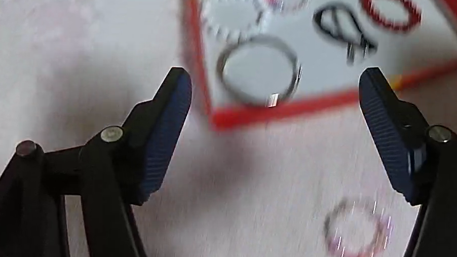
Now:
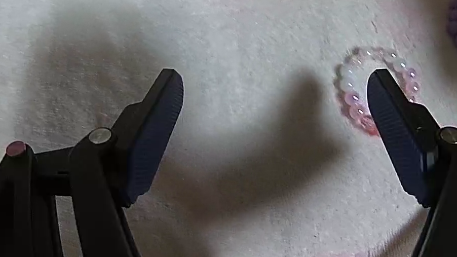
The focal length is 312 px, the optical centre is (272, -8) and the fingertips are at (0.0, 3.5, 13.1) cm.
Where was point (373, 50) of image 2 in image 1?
[358, 200]
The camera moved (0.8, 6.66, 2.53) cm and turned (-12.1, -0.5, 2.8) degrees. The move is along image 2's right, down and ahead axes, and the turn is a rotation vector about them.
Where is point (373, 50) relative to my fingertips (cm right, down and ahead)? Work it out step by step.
In image 1: (358, 200)
Lens distortion: too large to triangulate
Estimated depth ≈ 16.6 cm
Right of the camera ≈ 5.6 cm
Down from the camera ≈ 3.2 cm
From the fingertips = (right, down, depth) − fingertips = (5.6, 3.2, 16.6) − (0.0, 3.5, 13.1) = (5.6, -0.3, 3.5) cm
Would the fingertips close on that exact spot? no
